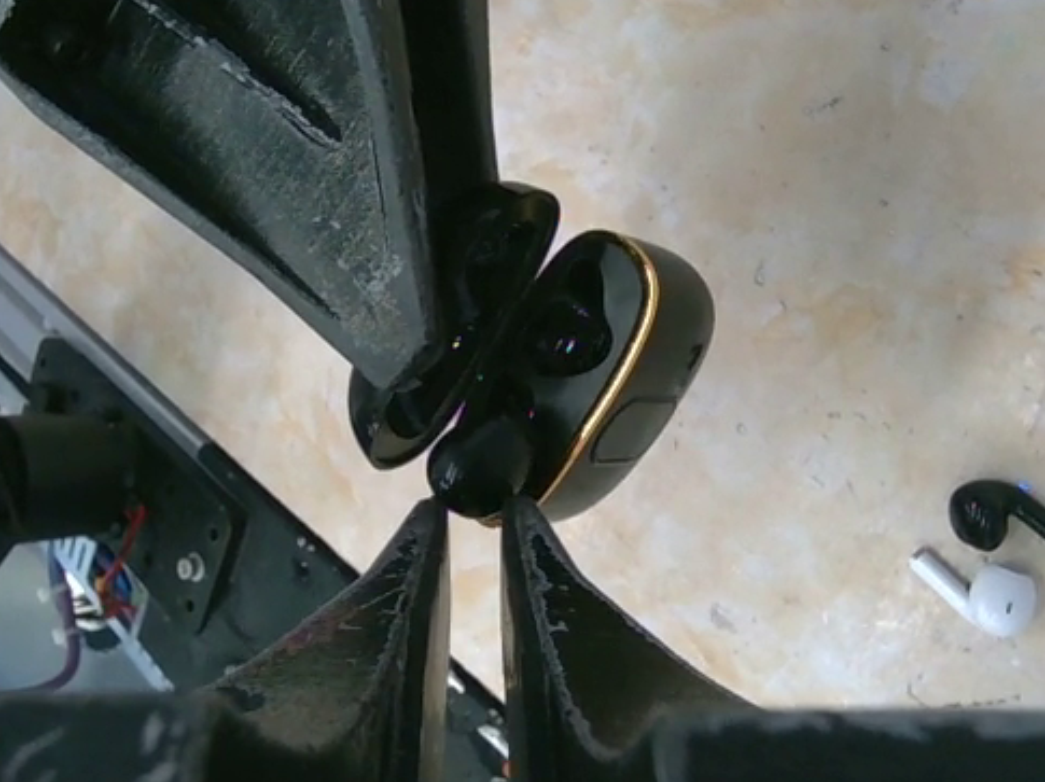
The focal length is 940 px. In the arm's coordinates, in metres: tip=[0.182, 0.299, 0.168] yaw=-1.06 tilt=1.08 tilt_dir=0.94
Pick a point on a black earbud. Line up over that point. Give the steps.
Black earbud: at (987, 500)
Going straight down, the gripper lands at: (813, 485)
Gap right in the picture ≈ 0.048 m
Gap up in the picture ≈ -0.002 m
Picture right, in the arm's axes = (cos(yaw), sin(yaw)) = (cos(-1.06), sin(-1.06)) = (0.489, -0.872)
Picture up, in the arm's axes = (-sin(yaw), cos(yaw)) = (0.872, 0.489)
Move = gap right × picture right + gap up × picture up = 0.048 × (0.489, -0.872) + (-0.002) × (0.872, 0.489) = (0.022, -0.043) m
Target = tip + move = (0.182, 0.299) + (0.022, -0.043) = (0.204, 0.256) m
Length of the move = √(0.022² + (-0.043)²) = 0.048 m
Lined up before the move (within 0.02 m)? 0.048 ≥ 0.02, so no
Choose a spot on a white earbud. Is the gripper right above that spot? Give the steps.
White earbud: at (994, 602)
Going straight down, the gripper lands at: (813, 485)
Gap right in the picture ≈ 0.049 m
Gap up in the picture ≈ -0.027 m
Picture right, in the arm's axes = (cos(yaw), sin(yaw)) = (cos(-1.06), sin(-1.06)) = (0.489, -0.872)
Picture up, in the arm's axes = (-sin(yaw), cos(yaw)) = (0.872, 0.489)
Move = gap right × picture right + gap up × picture up = 0.049 × (0.489, -0.872) + (-0.027) × (0.872, 0.489) = (0.000, -0.056) m
Target = tip + move = (0.182, 0.299) + (0.000, -0.056) = (0.182, 0.243) m
Length of the move = √(0.000² + (-0.056)²) = 0.056 m
Lined up (within 0.02 m)? 0.056 ≥ 0.02, so no
